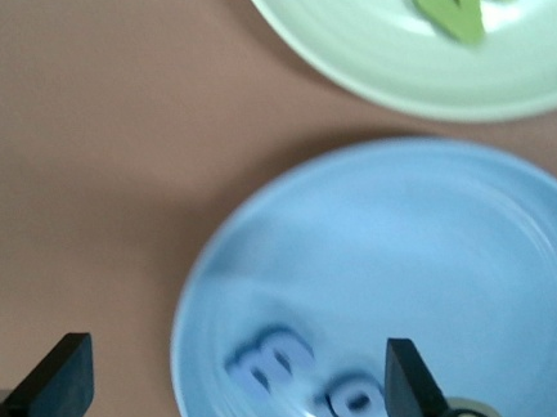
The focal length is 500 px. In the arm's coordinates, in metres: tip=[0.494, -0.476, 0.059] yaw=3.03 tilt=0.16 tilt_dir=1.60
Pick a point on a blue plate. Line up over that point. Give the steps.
Blue plate: at (449, 245)
Where the gripper would land: (245, 284)
Offset right in the picture ≈ 0.091 m
Offset up in the picture ≈ 0.014 m
Picture right, in the arm's axes = (cos(yaw), sin(yaw)) = (cos(3.03), sin(3.03)) = (-0.994, 0.111)
Picture up, in the arm's axes = (-sin(yaw), cos(yaw)) = (-0.111, -0.994)
Move = offset right × picture right + offset up × picture up = 0.091 × (-0.994, 0.111) + 0.014 × (-0.111, -0.994) = (-0.092, -0.004) m
New position = tip + move = (0.494, -0.476) + (-0.092, -0.004) = (0.402, -0.480) m
Length of the move = √((-0.092)² + (-0.004)²) = 0.092 m
Lined up before moving (within 0.02 m)? 0.092 ≥ 0.02, so no
